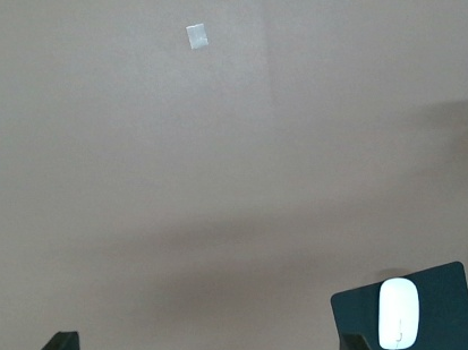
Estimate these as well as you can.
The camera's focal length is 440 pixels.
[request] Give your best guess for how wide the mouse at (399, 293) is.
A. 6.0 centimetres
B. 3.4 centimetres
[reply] A
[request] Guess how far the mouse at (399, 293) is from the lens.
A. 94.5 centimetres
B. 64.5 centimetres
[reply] B
